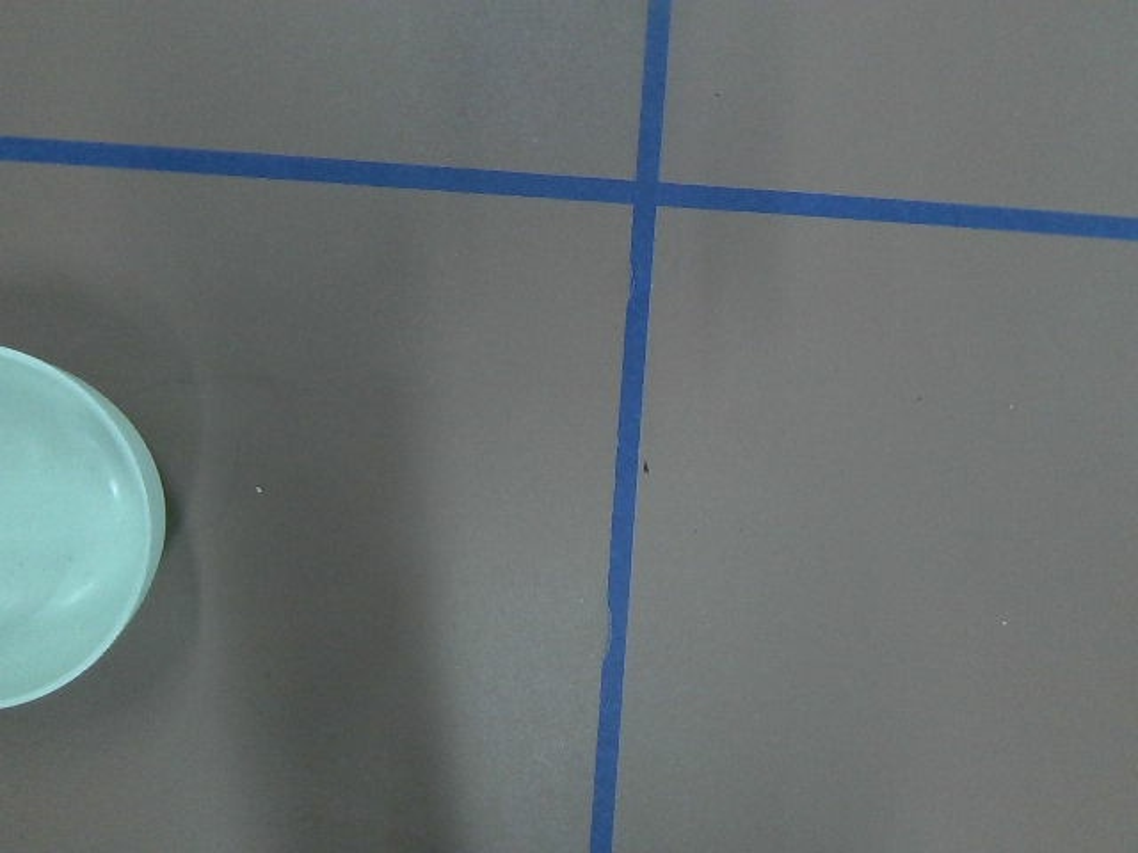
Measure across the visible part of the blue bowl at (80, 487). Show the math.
Real size ~ 10.6 cm
Edge pixels: (82, 382), (82, 672)
Size in pixels = 672 - 382 = 290 px
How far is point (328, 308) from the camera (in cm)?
35.4
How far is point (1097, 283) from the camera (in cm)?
36.8
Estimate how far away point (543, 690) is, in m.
0.370
